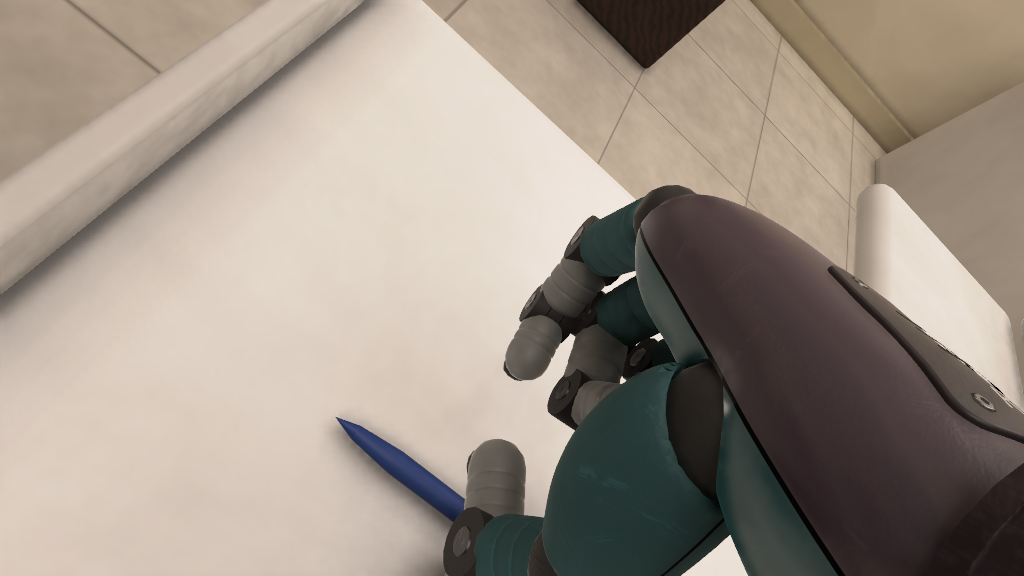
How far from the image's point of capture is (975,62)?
9.785 feet

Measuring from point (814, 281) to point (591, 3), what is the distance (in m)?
2.279

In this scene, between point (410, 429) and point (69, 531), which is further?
point (410, 429)

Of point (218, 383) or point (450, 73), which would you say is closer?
point (218, 383)

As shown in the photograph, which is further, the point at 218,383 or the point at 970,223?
the point at 970,223

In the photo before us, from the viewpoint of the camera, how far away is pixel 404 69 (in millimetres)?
337

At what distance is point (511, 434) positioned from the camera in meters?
0.287

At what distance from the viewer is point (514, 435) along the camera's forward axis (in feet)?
0.945

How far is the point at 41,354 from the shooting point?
0.651ft

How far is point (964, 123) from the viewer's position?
2871 mm

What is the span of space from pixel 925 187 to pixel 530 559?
329.6 centimetres

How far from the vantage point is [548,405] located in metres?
0.173

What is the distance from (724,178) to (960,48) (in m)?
1.686

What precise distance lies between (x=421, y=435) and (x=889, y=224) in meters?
1.450

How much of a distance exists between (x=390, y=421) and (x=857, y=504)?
0.685 ft

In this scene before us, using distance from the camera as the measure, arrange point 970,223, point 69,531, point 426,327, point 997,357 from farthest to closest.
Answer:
point 970,223, point 997,357, point 426,327, point 69,531

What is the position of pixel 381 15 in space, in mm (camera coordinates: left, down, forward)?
(72, -150, 342)

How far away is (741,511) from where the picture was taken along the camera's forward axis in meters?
0.082

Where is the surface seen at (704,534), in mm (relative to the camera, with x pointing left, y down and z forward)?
(-30, 39, 97)

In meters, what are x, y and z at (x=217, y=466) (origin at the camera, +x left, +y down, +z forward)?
(0.102, 0.062, 0.215)

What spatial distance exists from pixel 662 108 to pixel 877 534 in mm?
2315

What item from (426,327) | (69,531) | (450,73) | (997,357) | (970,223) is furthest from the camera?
(970,223)

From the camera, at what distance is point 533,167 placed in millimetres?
366
